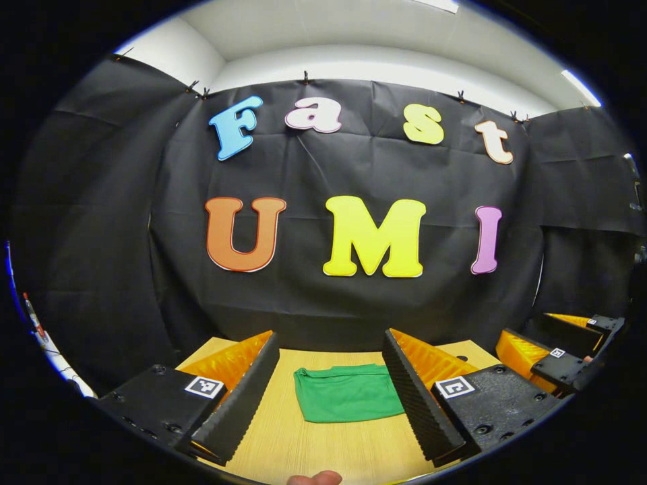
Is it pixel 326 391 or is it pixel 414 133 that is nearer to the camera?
pixel 326 391

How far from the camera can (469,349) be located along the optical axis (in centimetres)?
59.0

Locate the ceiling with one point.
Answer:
[379,34]

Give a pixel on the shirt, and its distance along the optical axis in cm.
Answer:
[346,393], 44.3 cm

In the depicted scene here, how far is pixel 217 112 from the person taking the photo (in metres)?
0.724

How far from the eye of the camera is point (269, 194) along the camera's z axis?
707 mm

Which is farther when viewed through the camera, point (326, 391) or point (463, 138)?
point (463, 138)

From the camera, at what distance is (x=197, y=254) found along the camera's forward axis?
69.2 centimetres

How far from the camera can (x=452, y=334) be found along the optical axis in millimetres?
668

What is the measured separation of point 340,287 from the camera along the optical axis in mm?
681

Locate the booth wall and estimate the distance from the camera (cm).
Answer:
(338, 296), 68.0 cm

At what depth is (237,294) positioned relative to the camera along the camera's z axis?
694 millimetres

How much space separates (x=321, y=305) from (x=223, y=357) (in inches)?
24.27

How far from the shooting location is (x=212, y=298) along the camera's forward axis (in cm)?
69.1

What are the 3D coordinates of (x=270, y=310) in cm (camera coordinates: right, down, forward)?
(-18.5, 26.3, 69.2)

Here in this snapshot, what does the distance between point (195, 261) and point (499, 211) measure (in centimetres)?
117.8

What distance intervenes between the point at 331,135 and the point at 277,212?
0.377 metres

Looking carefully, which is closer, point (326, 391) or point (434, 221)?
point (326, 391)

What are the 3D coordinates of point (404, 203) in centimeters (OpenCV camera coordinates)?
(27.1, -15.0, 68.2)

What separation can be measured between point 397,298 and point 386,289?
56 millimetres
